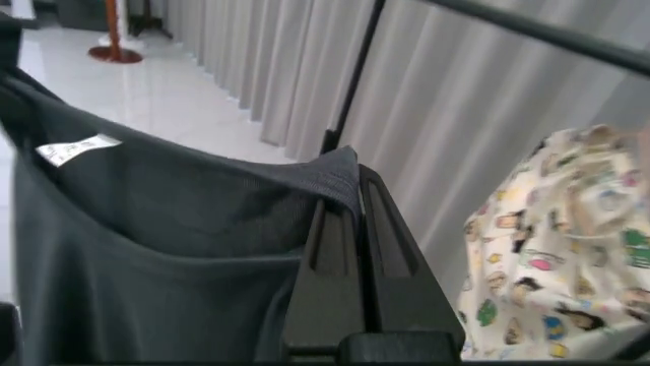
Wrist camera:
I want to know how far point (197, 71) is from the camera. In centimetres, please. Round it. 292 centimetres
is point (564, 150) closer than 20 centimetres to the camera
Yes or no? no
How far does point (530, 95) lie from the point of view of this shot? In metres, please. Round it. 1.06 metres
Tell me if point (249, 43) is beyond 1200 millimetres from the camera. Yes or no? yes
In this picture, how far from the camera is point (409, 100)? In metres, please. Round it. 1.40 metres
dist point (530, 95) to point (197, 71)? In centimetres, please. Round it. 267 centimetres
